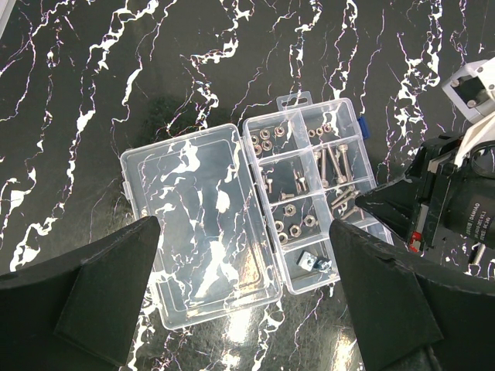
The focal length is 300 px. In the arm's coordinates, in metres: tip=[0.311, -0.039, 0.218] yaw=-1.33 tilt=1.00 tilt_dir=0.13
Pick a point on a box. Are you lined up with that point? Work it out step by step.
Box: at (220, 195)
Where the gripper would land, going straight down: (216, 226)
Offset right in the picture ≈ 0.004 m
Offset up in the picture ≈ 0.037 m
Picture right, in the arm's axes = (cos(yaw), sin(yaw)) = (cos(-1.33), sin(-1.33)) = (0.238, -0.971)
Picture up, in the arm's axes = (-sin(yaw), cos(yaw)) = (0.971, 0.238)
Move = offset right * picture right + offset up * picture up = 0.004 * (0.238, -0.971) + 0.037 * (0.971, 0.238) = (0.037, 0.005) m
Goal = tip + move = (0.311, -0.039) + (0.037, 0.005) = (0.348, -0.034) m
Distance to move = sqrt(0.037^2 + 0.005^2) = 0.037 m
Lined up (within 0.02 m)? 0.037 >= 0.02, so no
